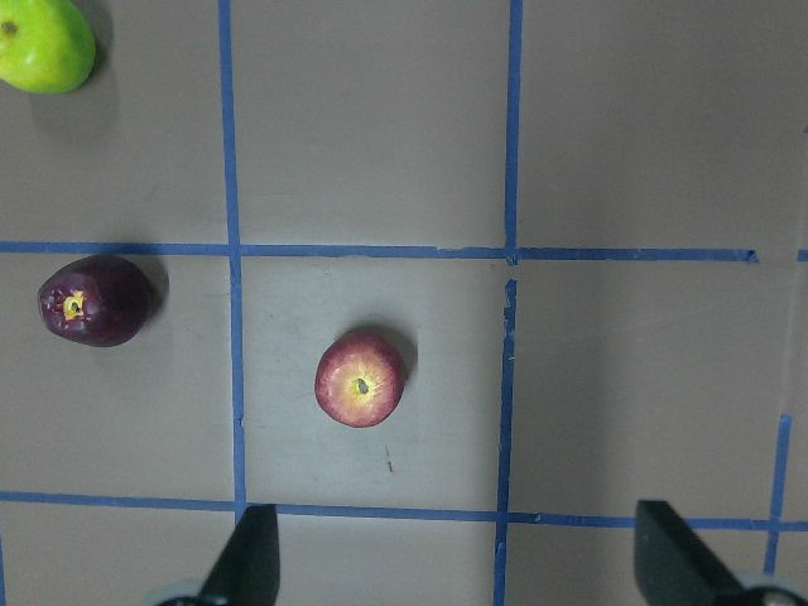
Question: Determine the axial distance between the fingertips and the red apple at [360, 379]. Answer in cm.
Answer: about 29.9 cm

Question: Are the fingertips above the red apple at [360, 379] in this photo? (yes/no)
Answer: no

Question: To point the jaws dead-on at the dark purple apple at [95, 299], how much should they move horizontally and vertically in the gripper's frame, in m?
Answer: left by 0.252 m, up by 0.029 m

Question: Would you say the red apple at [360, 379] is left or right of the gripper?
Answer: left

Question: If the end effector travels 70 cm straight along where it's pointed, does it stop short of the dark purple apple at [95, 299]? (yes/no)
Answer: no

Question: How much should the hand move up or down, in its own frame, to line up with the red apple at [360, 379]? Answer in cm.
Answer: down by 3.5 cm

